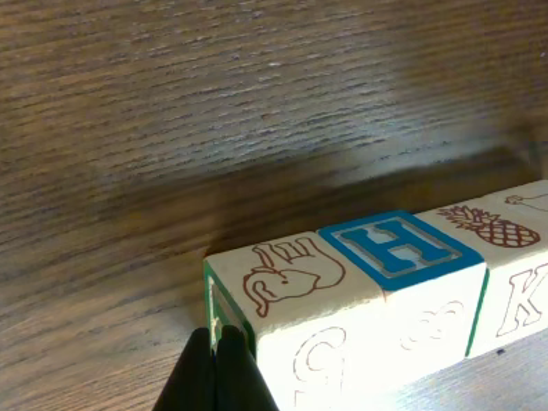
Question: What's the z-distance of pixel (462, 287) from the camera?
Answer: 4.4 inches.

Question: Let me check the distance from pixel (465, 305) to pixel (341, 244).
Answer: 1.3 inches.

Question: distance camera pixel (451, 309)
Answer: 4.4 inches.

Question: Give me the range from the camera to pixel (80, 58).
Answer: 3.1 inches.

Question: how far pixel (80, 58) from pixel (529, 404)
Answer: 9.8 inches.

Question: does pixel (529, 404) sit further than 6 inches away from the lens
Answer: Yes.

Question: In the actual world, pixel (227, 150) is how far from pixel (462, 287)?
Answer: 2.5 inches.

